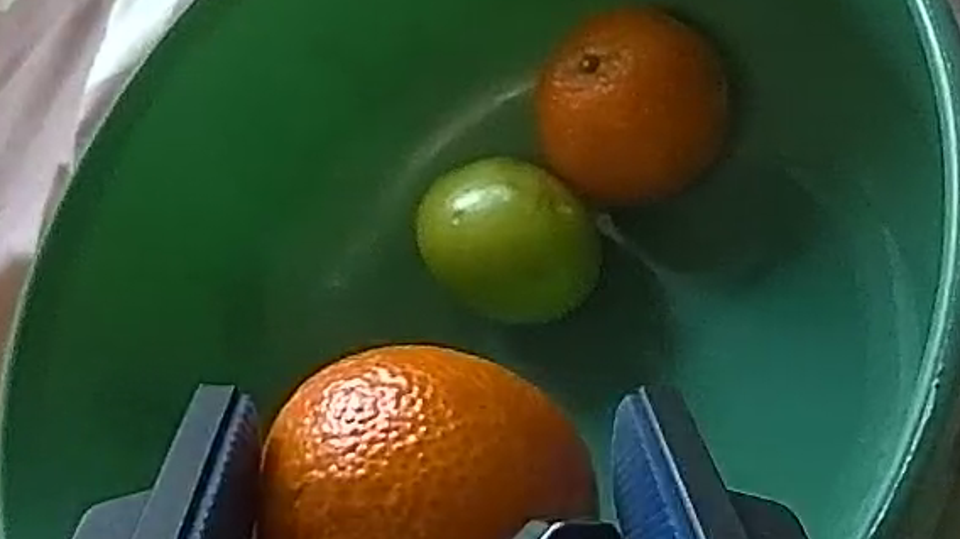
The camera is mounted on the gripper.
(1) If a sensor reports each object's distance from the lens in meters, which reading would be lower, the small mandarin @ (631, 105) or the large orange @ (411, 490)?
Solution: the large orange
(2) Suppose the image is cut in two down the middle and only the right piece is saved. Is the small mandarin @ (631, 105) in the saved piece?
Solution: yes
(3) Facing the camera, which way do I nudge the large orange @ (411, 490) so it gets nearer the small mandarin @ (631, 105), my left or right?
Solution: left
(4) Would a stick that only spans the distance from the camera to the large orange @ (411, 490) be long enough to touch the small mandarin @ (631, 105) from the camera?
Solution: no
